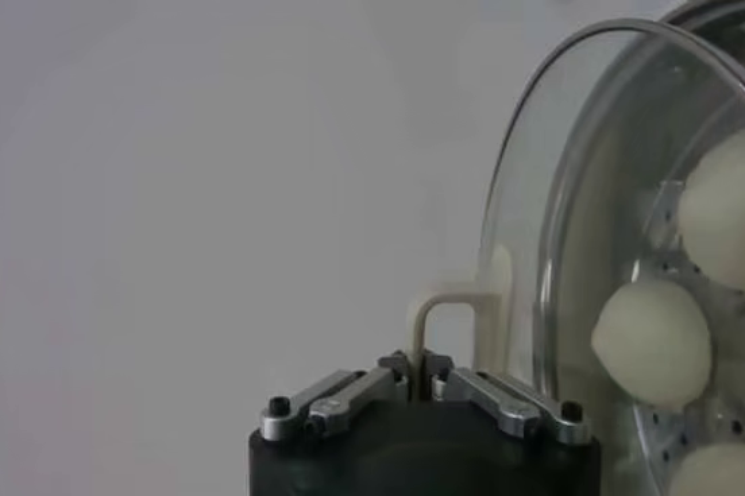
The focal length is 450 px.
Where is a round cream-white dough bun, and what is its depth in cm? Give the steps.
Pixel: (651, 334)
Endpoints: (611, 374), (701, 314)
Size in pixels = sqrt((701 - 611)^2 + (374 - 314)^2) = 108 px
Real size: about 6.3 cm
Distance = focal length * real size / size in pixels = 450 * 6.3 / 108 = 26.2 cm
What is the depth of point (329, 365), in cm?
51.2
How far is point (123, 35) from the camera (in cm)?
49.6
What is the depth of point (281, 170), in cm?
50.3
